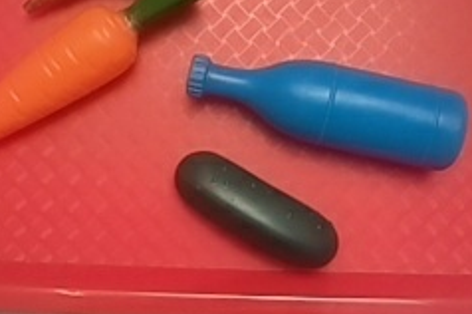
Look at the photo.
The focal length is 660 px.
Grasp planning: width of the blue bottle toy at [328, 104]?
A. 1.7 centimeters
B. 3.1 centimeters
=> B
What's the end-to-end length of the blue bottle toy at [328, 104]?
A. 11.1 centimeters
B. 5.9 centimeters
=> A
